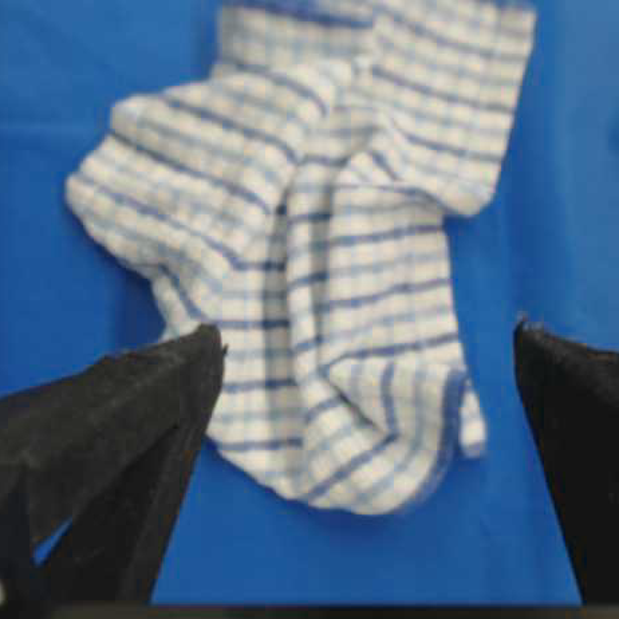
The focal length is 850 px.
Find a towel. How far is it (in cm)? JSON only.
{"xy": [279, 193], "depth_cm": 40.2}
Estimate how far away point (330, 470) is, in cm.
37.4
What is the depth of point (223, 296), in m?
0.393
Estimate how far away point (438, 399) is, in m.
0.377
